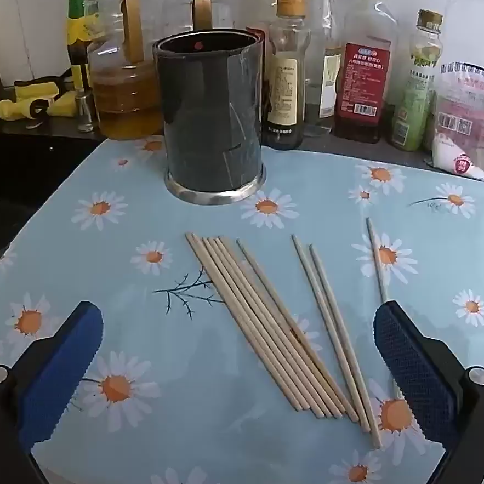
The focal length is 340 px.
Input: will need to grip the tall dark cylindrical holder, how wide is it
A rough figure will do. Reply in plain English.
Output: Roughly 10 cm.
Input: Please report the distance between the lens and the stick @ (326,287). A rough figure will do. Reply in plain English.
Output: Approximately 28 cm.
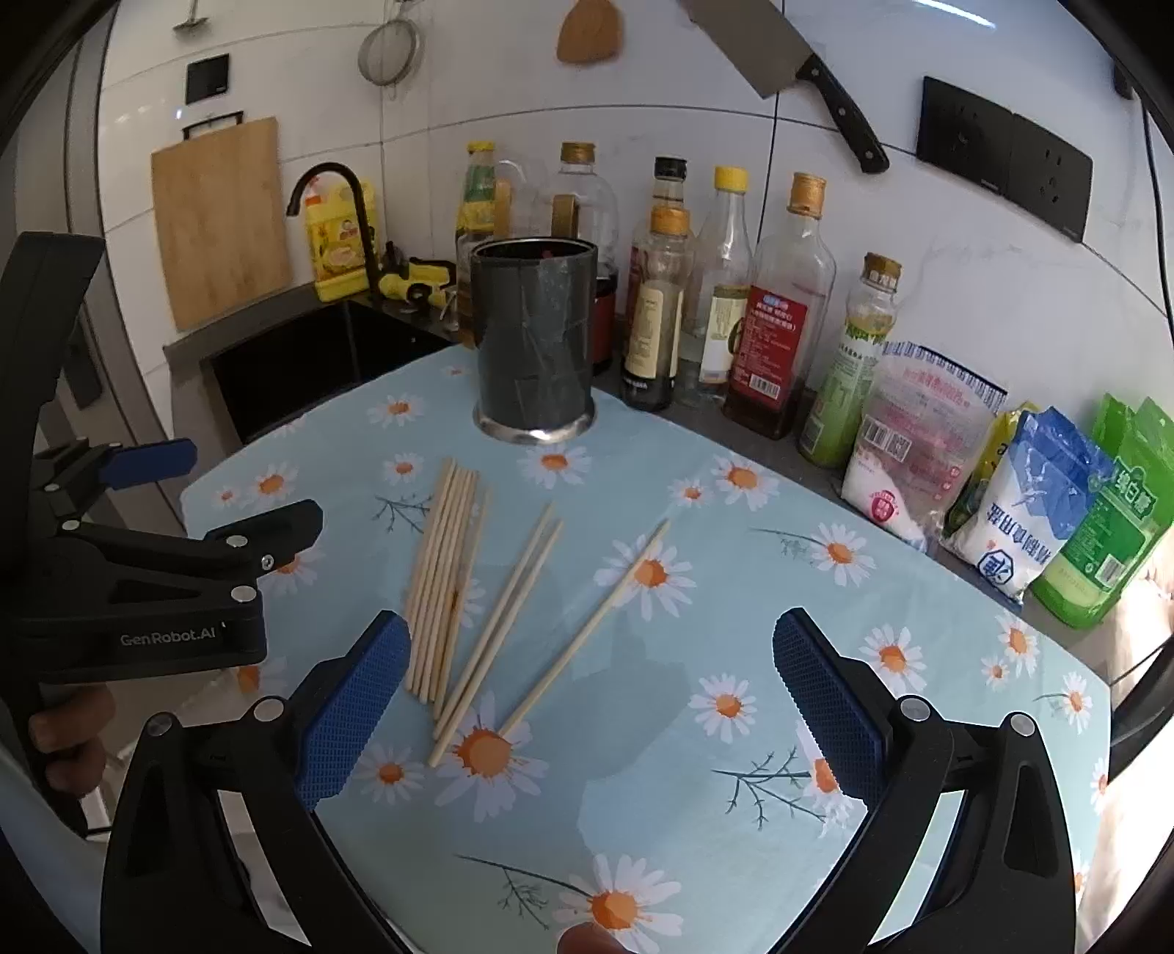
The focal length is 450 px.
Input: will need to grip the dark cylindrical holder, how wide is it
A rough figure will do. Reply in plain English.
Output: Roughly 10 cm.
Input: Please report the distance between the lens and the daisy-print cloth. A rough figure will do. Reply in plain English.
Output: Approximately 18 cm.
